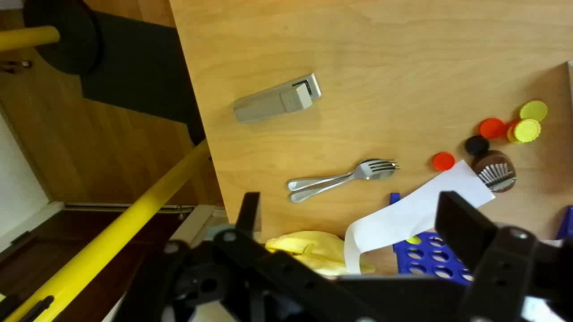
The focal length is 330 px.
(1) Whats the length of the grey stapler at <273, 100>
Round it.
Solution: 5 in
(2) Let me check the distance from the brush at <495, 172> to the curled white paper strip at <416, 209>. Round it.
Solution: 5 in
